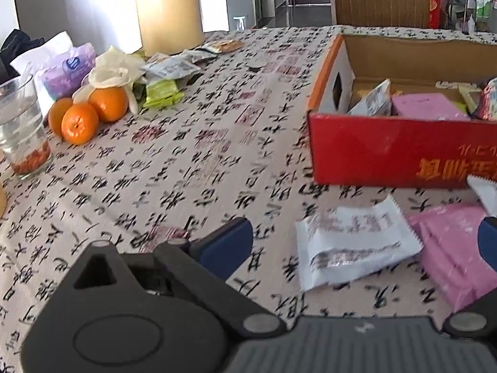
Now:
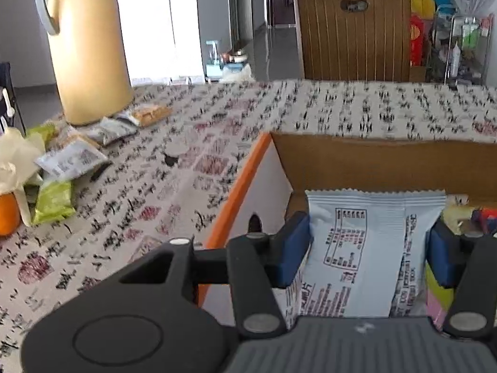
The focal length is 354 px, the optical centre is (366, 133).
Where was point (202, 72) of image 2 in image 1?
hidden
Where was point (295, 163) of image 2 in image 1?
[358, 56]
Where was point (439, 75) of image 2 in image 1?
hidden
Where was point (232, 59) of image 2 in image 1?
hidden
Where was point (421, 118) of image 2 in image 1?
hidden
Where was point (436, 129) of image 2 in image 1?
hidden
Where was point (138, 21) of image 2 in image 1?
out of view
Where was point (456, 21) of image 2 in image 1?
out of view
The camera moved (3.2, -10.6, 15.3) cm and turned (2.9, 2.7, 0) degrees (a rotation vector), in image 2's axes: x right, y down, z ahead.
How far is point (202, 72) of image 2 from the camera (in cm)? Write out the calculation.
In image 1: hidden, so can't triangulate
Depth by eye ≈ 256.0 cm
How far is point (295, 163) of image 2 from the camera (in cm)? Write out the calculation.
In image 1: (358, 56)
Lens distortion: small
Corrected for the turn = (358, 56) rotated by (-2.9, -2.7, 0) degrees = (341, 74)
Shift in y = 74 − 163 = -89 px
Pixels from centre = 74 − 133 = -59 px
Depth = (focal length × move down − pixels from centre × move ahead) / shift = (354 × (-10.6) − (-59) × 15.3) / (-89) = (-3752.4 − (-902.7)) / (-89) = -2849.7 / (-89) = 32.0 cm
